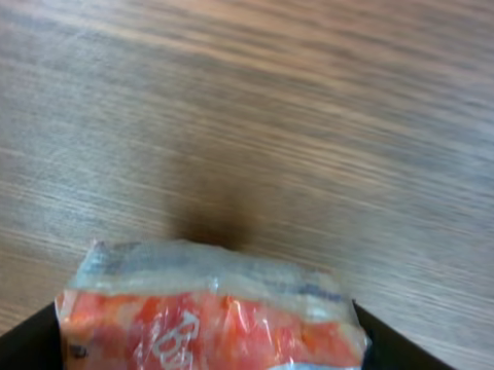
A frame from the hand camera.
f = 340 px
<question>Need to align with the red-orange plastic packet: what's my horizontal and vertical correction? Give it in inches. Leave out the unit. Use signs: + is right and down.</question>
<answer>[-0.2, -0.9]</answer>
